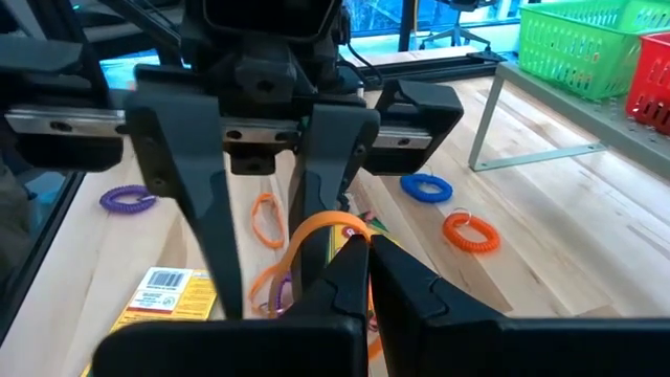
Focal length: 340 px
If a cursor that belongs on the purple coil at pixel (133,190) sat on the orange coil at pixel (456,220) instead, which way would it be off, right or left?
Right

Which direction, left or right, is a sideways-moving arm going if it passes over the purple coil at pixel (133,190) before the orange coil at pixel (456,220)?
Right

